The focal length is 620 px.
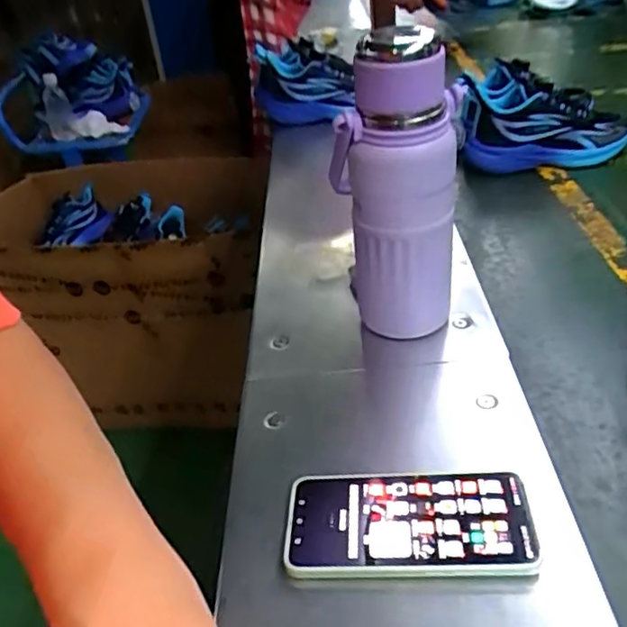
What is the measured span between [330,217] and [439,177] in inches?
14.12

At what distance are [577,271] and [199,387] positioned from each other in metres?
0.930

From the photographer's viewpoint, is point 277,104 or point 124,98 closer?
point 277,104

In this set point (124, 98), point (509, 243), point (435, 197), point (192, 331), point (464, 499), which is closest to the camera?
point (464, 499)

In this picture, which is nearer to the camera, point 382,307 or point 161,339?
point 382,307

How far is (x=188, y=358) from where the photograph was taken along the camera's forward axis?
1377 millimetres

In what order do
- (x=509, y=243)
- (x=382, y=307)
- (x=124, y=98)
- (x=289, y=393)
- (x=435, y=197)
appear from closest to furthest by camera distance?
1. (x=435, y=197)
2. (x=289, y=393)
3. (x=382, y=307)
4. (x=509, y=243)
5. (x=124, y=98)

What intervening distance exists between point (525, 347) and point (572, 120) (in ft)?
1.442

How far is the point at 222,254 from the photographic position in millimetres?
1185

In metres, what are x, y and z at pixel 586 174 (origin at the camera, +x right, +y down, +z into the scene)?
(0.390, -0.198, 0.890)

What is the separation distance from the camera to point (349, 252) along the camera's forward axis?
73.4 cm

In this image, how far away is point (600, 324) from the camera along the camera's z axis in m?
0.602

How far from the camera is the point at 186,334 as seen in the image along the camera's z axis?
134.2cm

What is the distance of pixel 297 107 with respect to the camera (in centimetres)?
111.1

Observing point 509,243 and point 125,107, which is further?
point 125,107

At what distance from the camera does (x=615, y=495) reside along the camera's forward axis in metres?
0.448

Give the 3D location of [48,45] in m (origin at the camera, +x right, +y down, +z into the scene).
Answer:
(-0.843, -0.851, 1.984)

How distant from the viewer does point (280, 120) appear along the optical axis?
114.9 centimetres

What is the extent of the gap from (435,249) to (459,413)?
14.1cm

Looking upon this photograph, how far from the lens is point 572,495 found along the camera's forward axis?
1.477 feet

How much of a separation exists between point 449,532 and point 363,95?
1.133 ft

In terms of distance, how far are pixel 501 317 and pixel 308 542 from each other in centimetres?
33.0

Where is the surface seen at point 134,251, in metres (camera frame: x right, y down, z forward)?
(-0.357, -0.123, 1.247)
